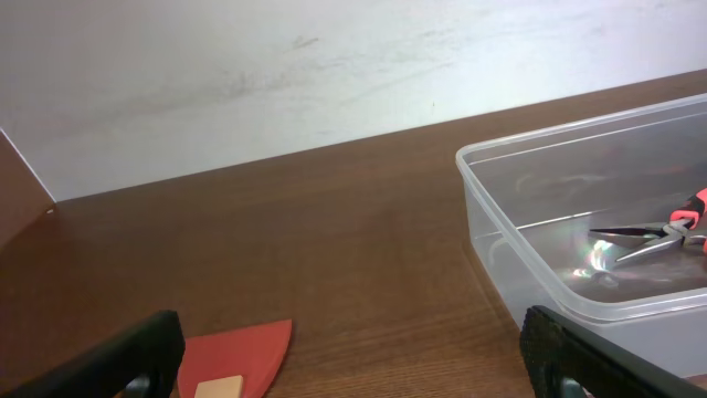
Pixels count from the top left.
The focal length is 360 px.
What is the up/down distance the TCP must travel in the tool frame to align with the orange scraper at pixel (236, 353)? I need it in mm. Roughly is fine.
Answer: Looks like 163 mm down.
Robot, how far forward along the tool axis is the pliers at pixel (654, 237) from your fingertips? I need it in mm. Roughly is fine.
Answer: The pliers at pixel (654, 237) are 192 mm ahead.
If the end effector travels 90 mm straight along where it's pointed, does it stop short of the orange scraper at pixel (236, 353)? Return a boolean.
Answer: True
